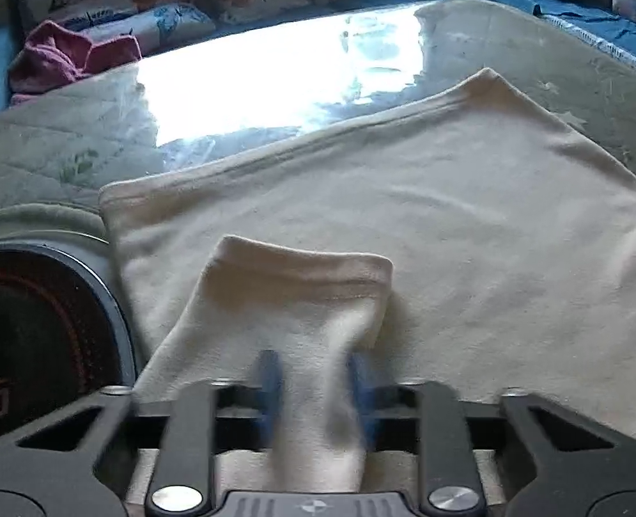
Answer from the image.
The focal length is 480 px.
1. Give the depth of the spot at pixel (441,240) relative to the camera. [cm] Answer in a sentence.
Seen from the camera, the spot at pixel (441,240) lies at a depth of 21.6 cm.
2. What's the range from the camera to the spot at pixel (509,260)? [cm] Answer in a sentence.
The range from the camera to the spot at pixel (509,260) is 20.5 cm.
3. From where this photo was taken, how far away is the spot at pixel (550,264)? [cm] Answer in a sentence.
The spot at pixel (550,264) has a depth from the camera of 20.2 cm.
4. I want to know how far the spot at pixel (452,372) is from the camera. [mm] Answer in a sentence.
From where the picture was taken, the spot at pixel (452,372) is about 169 mm away.
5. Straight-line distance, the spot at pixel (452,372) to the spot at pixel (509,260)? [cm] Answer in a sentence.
distance from the spot at pixel (452,372) to the spot at pixel (509,260) is roughly 6.6 cm
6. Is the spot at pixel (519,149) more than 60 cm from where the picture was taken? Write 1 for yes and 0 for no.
0
